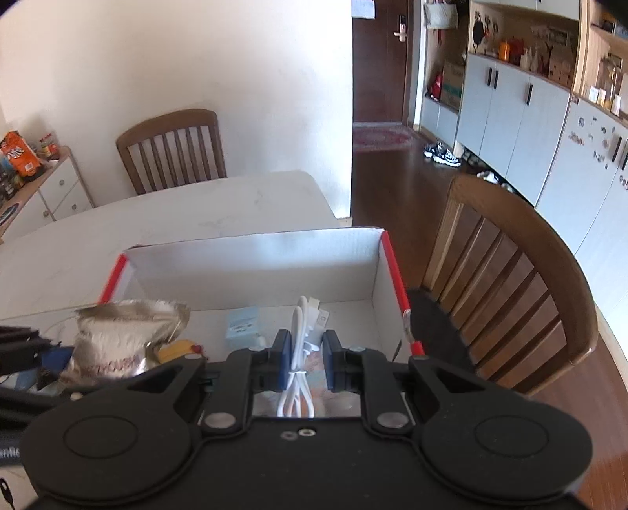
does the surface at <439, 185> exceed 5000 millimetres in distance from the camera Nope.
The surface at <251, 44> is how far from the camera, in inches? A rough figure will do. Roughly 33 inches.
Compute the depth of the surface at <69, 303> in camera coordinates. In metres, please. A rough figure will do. I'd estimate 0.37 metres.
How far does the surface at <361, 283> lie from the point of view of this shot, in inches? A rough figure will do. Roughly 13 inches from the viewpoint.
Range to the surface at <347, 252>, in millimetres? Approximately 291 millimetres.
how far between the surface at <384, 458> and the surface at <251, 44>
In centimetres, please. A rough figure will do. It comes to 121 centimetres.
